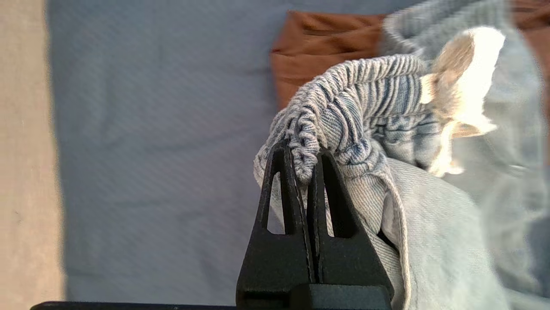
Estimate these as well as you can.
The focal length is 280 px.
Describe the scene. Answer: A black gripper is at the bottom of the view, with its fingertips at a bunched, light-coloured garment. Other fabric, including something brown, lies around it on a flat grey-blue cloth. A strip of pale tan surface shows along the left edge.
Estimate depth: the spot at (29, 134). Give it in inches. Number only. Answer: 10.2
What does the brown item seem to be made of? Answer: It seems to be made of fabric.
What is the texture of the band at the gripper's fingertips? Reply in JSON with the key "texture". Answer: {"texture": "gathered and ribbed"}
